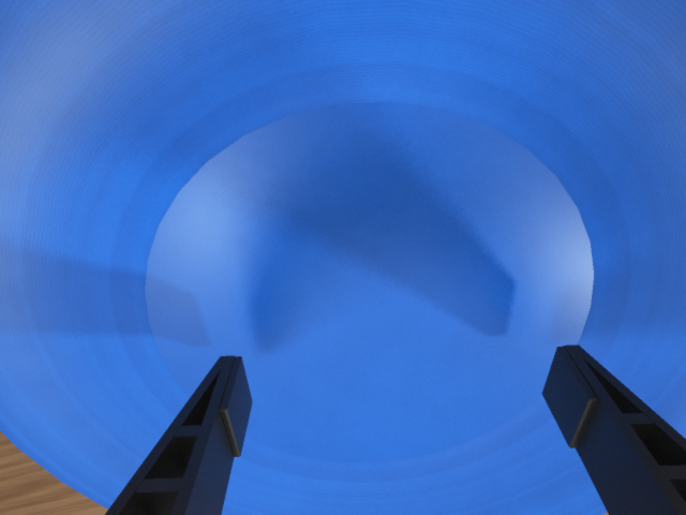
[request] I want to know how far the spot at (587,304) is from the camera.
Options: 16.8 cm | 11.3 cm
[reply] 11.3 cm
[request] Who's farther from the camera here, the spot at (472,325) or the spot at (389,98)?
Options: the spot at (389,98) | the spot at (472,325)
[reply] the spot at (472,325)
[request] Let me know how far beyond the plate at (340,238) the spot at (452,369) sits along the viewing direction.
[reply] 2.3 cm.
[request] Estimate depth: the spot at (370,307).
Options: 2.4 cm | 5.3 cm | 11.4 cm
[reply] 11.4 cm
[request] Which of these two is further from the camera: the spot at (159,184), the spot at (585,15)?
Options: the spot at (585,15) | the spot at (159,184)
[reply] the spot at (159,184)
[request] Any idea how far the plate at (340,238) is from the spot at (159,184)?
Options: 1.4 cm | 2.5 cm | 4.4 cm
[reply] 4.4 cm
